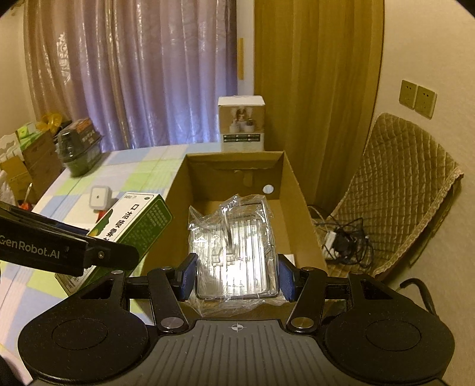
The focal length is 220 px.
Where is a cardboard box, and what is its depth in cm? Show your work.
Location: (241, 134)
Endpoints: (219, 123), (264, 123)
Size in the image = 264 - 219 = 45 px
Real size ~ 12.8 cm
Depth = focal length * real size / size in the image = 220 * 12.8 / 45 = 62.6 cm
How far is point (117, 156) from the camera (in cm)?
75.5
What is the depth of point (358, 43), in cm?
55.2
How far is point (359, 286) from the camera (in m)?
0.074
